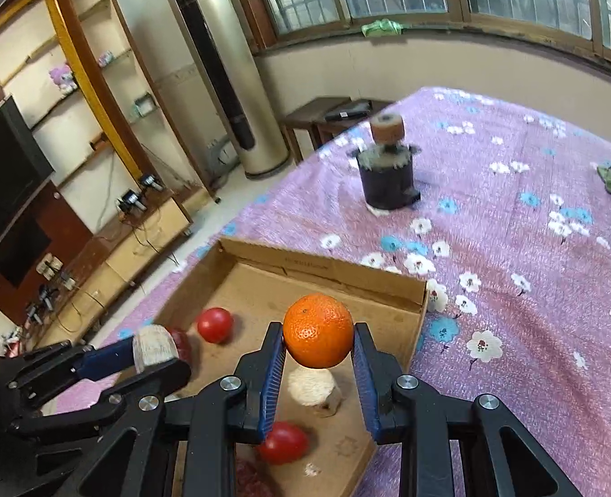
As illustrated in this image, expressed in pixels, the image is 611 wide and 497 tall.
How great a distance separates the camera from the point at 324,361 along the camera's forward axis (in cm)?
10.5

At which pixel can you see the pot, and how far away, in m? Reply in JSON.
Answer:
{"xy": [388, 179], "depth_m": 0.257}

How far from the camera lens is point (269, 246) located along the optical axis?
0.23 metres

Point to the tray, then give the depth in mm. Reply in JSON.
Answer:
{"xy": [350, 275], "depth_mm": 205}

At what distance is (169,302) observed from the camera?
0.23 metres

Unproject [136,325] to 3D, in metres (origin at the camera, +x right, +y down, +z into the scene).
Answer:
(-0.195, 0.085, 0.266)

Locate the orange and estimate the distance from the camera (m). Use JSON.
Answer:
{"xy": [319, 330], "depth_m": 0.105}

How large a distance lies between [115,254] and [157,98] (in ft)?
3.37

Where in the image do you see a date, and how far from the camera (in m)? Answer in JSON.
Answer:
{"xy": [255, 490], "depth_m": 0.120}

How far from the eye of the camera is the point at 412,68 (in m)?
1.02

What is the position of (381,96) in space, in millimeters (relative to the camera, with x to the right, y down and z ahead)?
(389, -802, 1259)

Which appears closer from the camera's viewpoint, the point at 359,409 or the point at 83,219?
the point at 359,409

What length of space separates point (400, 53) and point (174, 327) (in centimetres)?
136.9

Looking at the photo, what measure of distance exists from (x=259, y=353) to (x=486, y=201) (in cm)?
27.4

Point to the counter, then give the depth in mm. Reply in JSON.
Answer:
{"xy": [534, 309], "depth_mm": 149}

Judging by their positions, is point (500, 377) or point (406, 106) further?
point (406, 106)

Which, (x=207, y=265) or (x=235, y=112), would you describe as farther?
(x=235, y=112)

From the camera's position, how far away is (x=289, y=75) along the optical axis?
62.02 inches

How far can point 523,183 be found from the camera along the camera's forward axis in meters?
0.25

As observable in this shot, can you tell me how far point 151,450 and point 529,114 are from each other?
2.059 feet

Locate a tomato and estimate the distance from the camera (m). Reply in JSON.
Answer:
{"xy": [284, 442], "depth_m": 0.136}

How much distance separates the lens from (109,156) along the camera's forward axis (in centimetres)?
147.0

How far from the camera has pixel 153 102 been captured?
1435 millimetres
